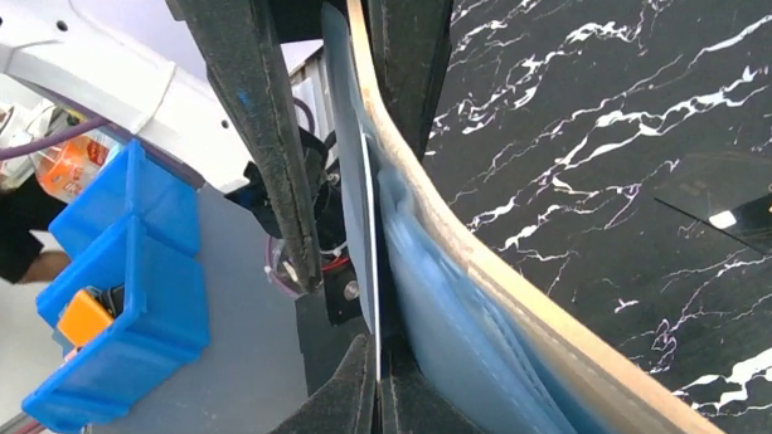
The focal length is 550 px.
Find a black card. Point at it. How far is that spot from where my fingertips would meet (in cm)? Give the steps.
Where the fingertips would meet: pixel (379, 342), depth ≈ 14.9 cm
Black card: pixel (736, 190), depth ≈ 35.5 cm
Forward = object depth − fingertip depth = 35.5 − 14.9 = 20.6 cm
Right of the fingertips ≈ 23.1 cm
Down from the fingertips ≈ -7.3 cm
Distance = √(forward² + right² + down²) = √(20.6² + 23.1² + (-7.3)²) = 31.8 cm
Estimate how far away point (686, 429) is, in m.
0.071
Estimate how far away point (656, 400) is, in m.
0.074
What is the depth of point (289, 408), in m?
0.519
